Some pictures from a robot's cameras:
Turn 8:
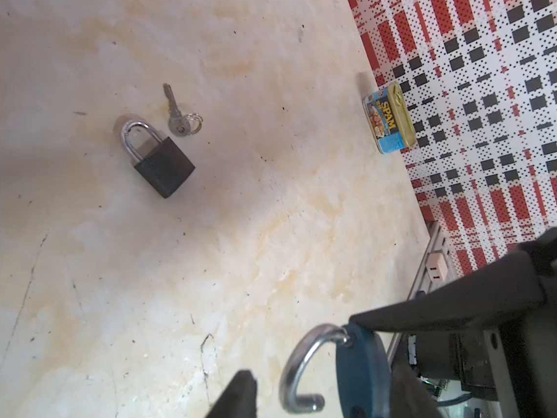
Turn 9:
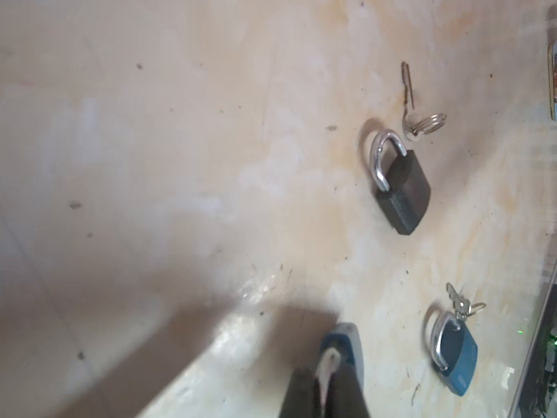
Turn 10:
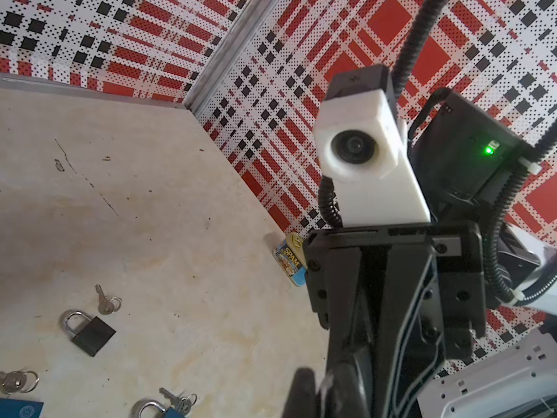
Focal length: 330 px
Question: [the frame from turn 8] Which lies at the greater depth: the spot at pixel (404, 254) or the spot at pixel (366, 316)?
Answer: The spot at pixel (404, 254).

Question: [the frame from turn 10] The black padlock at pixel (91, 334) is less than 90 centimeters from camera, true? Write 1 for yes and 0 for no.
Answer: 1

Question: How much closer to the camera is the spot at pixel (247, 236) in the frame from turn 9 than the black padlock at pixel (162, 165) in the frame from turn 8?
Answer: 12.5 centimeters.

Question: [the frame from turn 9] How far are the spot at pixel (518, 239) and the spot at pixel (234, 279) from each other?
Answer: 33.9 centimeters.

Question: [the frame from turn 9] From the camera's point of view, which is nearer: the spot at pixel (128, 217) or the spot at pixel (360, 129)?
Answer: The spot at pixel (128, 217).

